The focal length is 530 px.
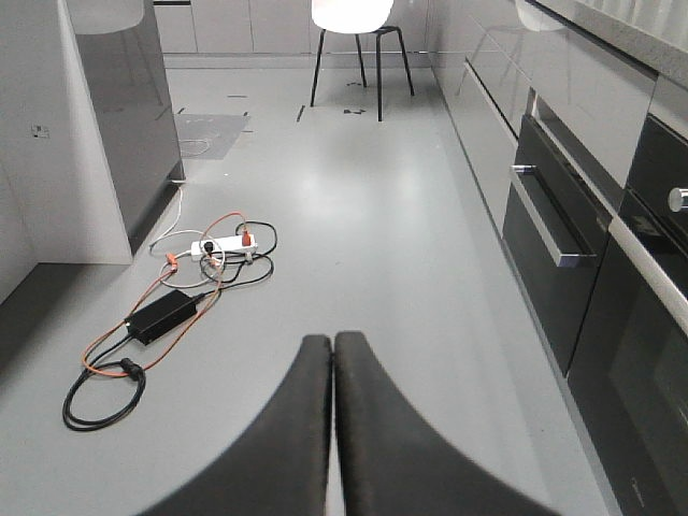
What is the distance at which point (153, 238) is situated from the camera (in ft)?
6.283

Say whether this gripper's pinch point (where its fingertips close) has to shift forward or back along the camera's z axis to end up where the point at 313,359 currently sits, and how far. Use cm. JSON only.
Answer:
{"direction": "back", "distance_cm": 1.8}

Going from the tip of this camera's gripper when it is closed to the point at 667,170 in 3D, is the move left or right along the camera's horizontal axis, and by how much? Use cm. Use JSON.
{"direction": "right", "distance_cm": 48.3}

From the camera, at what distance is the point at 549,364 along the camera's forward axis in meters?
1.355

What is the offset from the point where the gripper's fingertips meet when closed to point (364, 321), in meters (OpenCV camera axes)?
(0.096, 0.217, 1.394)

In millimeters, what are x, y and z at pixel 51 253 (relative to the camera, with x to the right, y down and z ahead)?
(-927, 59, 1776)

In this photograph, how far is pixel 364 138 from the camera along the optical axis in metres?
2.717

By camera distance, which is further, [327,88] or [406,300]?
[327,88]

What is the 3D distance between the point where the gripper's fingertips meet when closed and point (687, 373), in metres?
0.801

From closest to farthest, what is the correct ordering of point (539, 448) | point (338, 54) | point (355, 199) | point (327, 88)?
point (539, 448), point (355, 199), point (327, 88), point (338, 54)

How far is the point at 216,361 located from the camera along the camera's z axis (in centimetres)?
138.9

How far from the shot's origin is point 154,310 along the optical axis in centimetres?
149.3

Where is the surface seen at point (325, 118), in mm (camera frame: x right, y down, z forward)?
(-33, -652, 2967)

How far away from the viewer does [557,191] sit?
4.021ft

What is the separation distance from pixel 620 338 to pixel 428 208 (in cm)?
118.6

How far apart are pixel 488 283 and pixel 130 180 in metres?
1.210

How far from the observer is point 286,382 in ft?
0.305

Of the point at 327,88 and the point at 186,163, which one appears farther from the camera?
the point at 327,88

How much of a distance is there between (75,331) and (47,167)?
50.2cm

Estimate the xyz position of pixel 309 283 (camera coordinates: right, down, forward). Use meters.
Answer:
(-0.070, 0.151, 1.677)

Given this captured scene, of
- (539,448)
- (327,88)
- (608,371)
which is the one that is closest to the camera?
(608,371)

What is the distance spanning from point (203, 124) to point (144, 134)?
1057 millimetres

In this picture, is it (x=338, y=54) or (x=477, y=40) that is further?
(x=338, y=54)

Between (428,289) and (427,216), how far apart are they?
0.451 meters

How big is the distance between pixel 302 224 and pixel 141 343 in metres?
0.753

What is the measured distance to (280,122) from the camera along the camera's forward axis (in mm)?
2930

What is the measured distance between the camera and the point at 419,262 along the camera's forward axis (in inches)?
69.30
